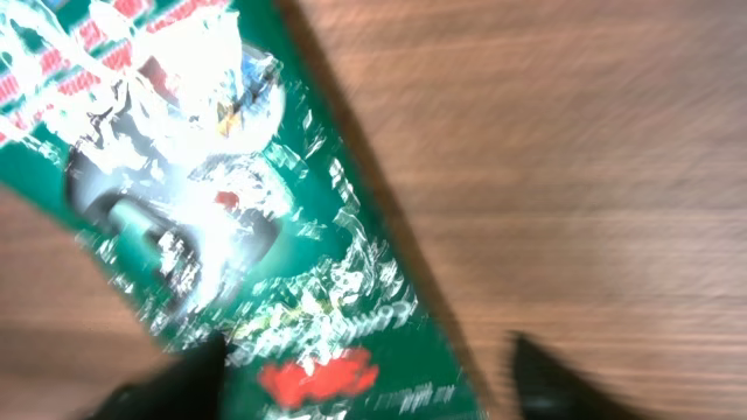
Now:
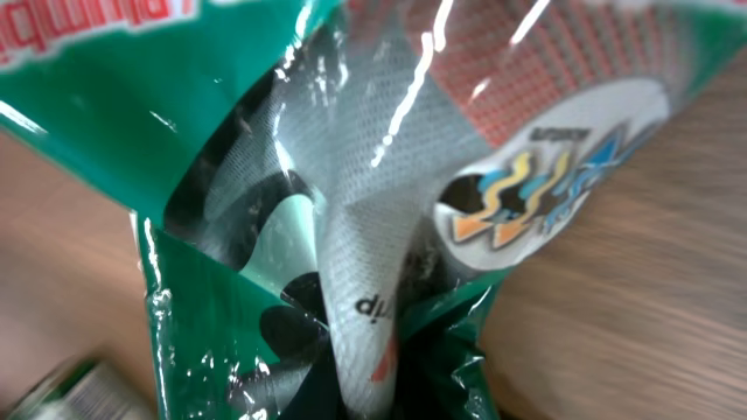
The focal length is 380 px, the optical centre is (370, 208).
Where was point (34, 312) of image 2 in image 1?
[71, 373]
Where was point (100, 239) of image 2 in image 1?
[84, 306]
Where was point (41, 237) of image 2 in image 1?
[54, 319]
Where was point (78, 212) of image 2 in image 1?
[66, 295]
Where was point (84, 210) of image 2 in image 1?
[68, 292]
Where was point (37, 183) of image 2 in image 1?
[39, 287]
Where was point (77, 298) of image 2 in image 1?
[90, 351]
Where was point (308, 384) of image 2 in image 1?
on the gripper
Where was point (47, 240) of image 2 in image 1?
[58, 320]
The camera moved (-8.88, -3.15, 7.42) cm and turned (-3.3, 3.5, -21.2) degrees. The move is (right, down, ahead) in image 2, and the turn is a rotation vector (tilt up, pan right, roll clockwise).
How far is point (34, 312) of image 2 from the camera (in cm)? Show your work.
Match in image 1: (71, 373)
Lens distortion: small
Without the rotation = (71, 373) rotated by (3.3, -3.5, 21.2) degrees = (-1, 229)
Parallax in y = 229 - 312 = -83 px
Pixels from centre = 229 - 208 = 21 px
Depth = (focal length × move down - pixels from centre × move ahead) / parallax = (380 × (-3.15) - 21 × 7.42) / (-83) = (-1197 - 155.82) / (-83) = -1352.82 / (-83) = 16.3 cm
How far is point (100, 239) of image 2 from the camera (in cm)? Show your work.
Match in image 1: (84, 306)
Lens distortion: small
Without the rotation = (84, 306) rotated by (3.3, -3.5, 21.2) degrees = (35, 169)
Parallax in y = 169 - 239 = -70 px
Pixels from centre = 169 - 208 = -39 px
Depth = (focal length × move down - pixels from centre × move ahead) / parallax = (380 × (-3.15) - (-39) × 7.42) / (-70) = (-1197 - (-289.38)) / (-70) = -907.62 / (-70) = 13.0 cm
